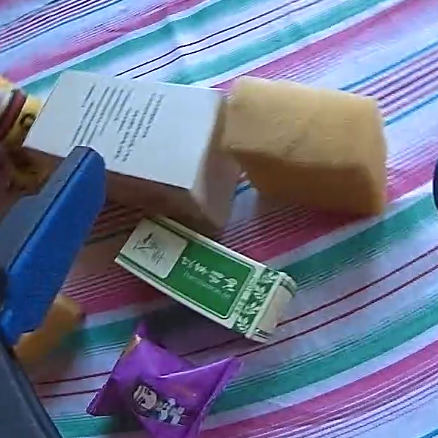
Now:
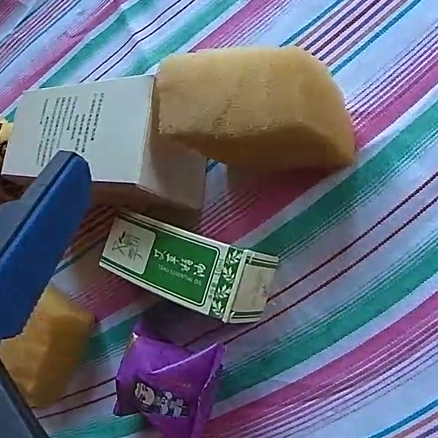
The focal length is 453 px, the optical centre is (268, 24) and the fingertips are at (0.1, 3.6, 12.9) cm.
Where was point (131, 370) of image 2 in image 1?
[133, 371]
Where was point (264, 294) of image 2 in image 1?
[278, 318]
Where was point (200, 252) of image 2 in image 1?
[233, 267]
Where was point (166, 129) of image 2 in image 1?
[231, 144]
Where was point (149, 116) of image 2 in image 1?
[212, 128]
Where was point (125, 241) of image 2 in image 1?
[150, 243]
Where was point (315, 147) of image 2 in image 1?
[362, 191]
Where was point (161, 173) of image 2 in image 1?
[209, 185]
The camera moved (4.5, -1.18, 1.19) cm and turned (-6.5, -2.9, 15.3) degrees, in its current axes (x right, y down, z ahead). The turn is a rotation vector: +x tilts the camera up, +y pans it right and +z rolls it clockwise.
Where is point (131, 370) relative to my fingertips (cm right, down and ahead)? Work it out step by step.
Match in image 1: (133, 371)
Lens distortion: too large to triangulate
Depth ≈ 13.5 cm
Right of the camera ≈ -5.5 cm
Down from the camera ≈ 13.8 cm
From the fingertips = (right, down, depth) − fingertips = (-5.5, 13.8, 13.5) − (0.1, 3.6, 12.9) = (-5.6, 10.2, 0.6) cm
If I closed now, would that point be between the fingertips? no
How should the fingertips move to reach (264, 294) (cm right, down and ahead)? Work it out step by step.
Match in image 1: (278, 318)
Lens distortion: too large to triangulate
Depth ≈ 16.2 cm
Right of the camera ≈ -0.2 cm
Down from the camera ≈ 11.1 cm
From the fingertips = (right, down, depth) − fingertips = (-0.2, 11.1, 16.2) − (0.1, 3.6, 12.9) = (-0.3, 7.5, 3.3) cm
If I closed now, would that point be between the fingertips? no
